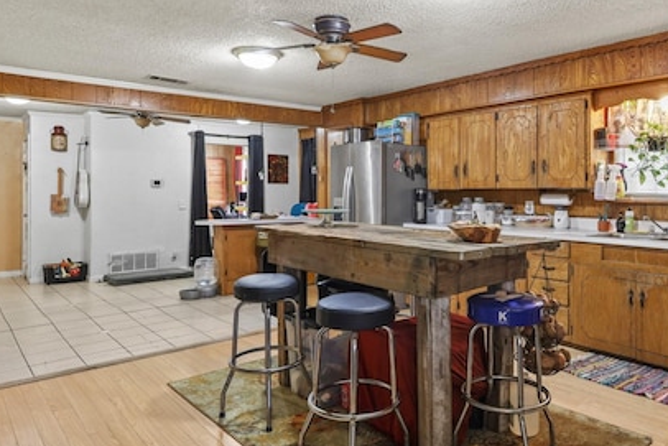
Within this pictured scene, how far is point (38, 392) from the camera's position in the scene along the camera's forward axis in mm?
3549

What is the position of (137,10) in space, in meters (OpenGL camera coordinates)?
(-1.27, 1.40, -3.46)

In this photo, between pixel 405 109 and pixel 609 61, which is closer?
pixel 609 61

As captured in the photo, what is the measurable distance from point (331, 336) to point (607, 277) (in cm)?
216

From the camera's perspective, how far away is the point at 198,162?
846cm

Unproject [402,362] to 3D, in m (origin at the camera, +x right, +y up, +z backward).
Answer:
(0.36, -0.71, -2.59)

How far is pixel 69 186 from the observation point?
818 centimetres

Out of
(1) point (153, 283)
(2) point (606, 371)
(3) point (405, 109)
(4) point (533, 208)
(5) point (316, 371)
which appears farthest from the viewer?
(1) point (153, 283)

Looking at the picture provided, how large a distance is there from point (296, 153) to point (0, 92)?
5.02 meters

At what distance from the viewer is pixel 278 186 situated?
9.19m

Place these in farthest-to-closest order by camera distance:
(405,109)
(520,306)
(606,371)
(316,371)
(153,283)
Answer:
(153,283) → (405,109) → (606,371) → (316,371) → (520,306)

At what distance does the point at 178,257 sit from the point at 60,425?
18.4ft

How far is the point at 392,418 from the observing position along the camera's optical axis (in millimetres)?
2610

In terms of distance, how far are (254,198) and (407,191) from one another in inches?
150

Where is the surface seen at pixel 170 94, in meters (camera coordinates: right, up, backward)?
(-1.83, 1.48, -6.02)

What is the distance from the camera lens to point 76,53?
4.54 m

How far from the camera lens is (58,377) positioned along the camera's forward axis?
12.5 ft

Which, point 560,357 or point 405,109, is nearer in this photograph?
point 560,357

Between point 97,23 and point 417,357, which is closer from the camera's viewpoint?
point 417,357

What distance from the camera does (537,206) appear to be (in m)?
4.85

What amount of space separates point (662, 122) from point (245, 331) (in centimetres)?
405

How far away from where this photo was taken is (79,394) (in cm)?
348

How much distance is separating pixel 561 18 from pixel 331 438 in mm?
3025
